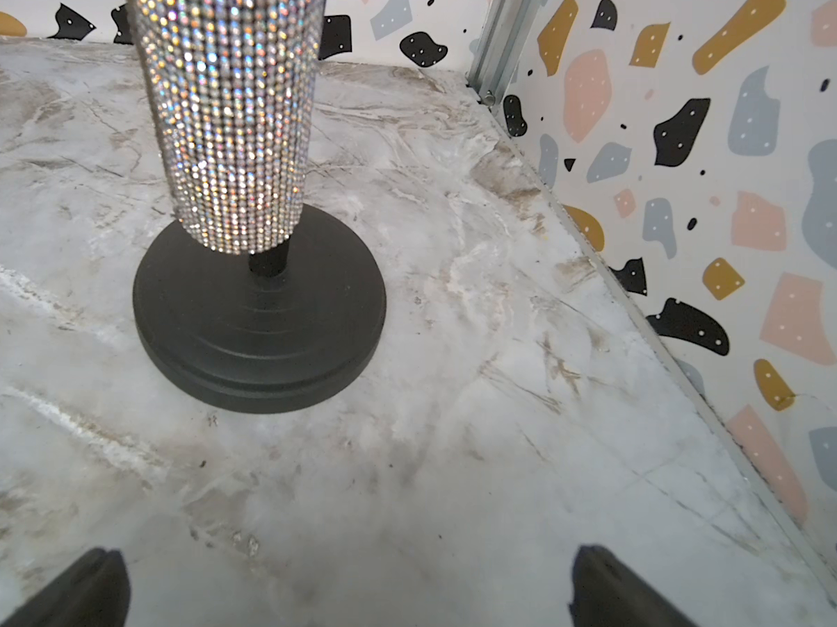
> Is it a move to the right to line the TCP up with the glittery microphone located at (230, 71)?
No.
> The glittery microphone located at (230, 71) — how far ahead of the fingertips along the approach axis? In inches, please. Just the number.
1.5
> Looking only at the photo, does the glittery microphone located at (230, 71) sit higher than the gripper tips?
Yes.
